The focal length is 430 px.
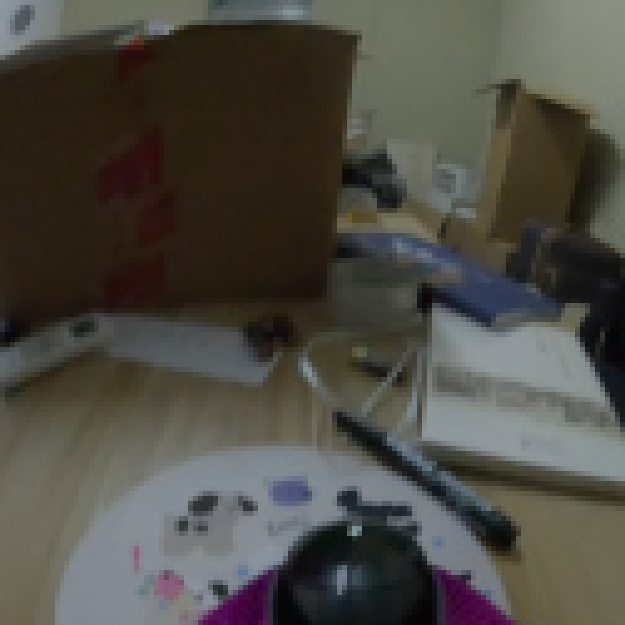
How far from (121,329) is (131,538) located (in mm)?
272

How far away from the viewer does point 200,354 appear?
0.382 meters

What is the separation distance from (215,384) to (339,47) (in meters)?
0.348

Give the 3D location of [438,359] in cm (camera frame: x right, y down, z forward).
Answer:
(10.8, 3.8, 36.0)

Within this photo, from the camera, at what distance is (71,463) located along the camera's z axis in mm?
251

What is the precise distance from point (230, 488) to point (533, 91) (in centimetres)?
203.7

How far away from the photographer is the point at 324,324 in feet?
1.464

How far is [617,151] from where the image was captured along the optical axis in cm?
157.7

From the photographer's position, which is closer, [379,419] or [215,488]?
[215,488]

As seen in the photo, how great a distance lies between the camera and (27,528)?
0.645 feet

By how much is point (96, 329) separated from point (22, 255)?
0.508 feet

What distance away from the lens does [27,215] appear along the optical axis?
15.51 inches

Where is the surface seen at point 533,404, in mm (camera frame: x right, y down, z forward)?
(175, 66, 307)

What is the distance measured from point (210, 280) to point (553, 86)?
2.775 m

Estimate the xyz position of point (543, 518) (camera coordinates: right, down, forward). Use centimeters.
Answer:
(14.5, 12.3, 22.2)

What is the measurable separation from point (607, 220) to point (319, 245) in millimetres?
1881

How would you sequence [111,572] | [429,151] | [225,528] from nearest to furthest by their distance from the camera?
[111,572] < [225,528] < [429,151]

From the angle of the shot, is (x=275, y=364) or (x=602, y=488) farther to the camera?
(x=275, y=364)

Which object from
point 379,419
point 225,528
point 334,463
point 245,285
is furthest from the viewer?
point 245,285

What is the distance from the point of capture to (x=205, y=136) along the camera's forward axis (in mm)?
400

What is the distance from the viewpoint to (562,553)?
0.196 meters

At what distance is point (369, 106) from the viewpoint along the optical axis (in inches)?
136.30
